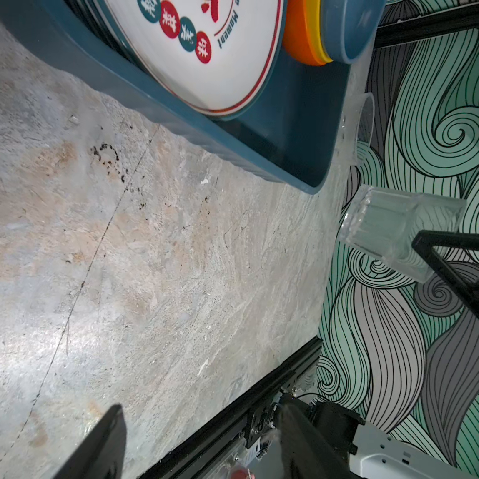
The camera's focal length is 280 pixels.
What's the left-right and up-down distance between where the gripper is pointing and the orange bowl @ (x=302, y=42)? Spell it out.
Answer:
Ten centimetres right / fourteen centimetres up
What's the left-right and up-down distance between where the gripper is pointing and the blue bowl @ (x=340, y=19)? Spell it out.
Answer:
Twelve centimetres right / fifteen centimetres up
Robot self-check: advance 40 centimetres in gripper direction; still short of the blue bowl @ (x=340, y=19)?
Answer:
No
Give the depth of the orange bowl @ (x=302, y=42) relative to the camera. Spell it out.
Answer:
Twenty-seven centimetres
